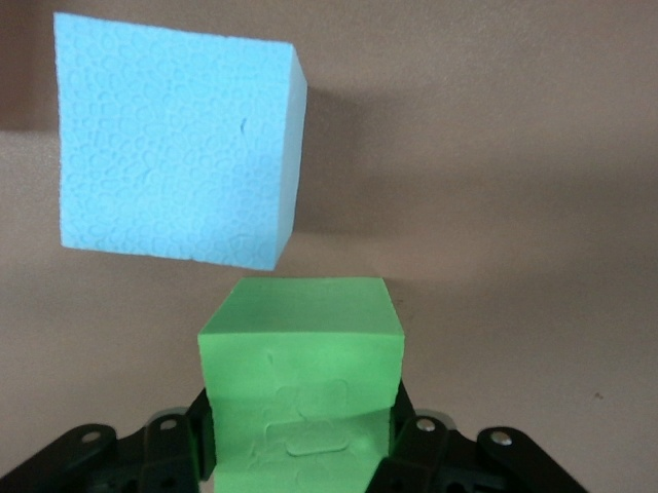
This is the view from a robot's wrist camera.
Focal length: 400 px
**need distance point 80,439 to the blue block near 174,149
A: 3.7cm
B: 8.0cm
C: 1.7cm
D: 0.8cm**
B: 8.0cm

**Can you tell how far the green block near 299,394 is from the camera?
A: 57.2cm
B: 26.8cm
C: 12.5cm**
C: 12.5cm

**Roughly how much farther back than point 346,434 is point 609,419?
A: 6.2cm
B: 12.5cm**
A: 6.2cm

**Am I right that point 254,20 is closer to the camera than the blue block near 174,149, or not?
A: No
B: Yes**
A: No

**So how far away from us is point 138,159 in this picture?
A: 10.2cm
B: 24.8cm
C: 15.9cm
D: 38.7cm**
A: 10.2cm

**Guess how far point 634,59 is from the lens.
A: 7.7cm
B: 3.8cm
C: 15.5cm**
C: 15.5cm

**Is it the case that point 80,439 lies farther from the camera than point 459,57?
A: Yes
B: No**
B: No

